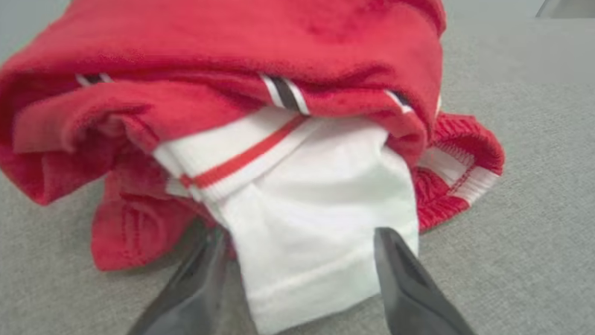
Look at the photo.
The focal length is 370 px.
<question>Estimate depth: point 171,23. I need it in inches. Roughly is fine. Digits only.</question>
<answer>4</answer>
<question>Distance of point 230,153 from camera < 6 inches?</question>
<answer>yes</answer>
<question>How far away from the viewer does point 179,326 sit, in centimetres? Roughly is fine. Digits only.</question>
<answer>7</answer>
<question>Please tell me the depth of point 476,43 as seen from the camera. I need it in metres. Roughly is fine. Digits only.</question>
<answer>0.36</answer>
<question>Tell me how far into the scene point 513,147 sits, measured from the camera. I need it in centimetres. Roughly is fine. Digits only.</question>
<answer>24</answer>
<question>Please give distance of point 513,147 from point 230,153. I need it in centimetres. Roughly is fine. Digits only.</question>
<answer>21</answer>
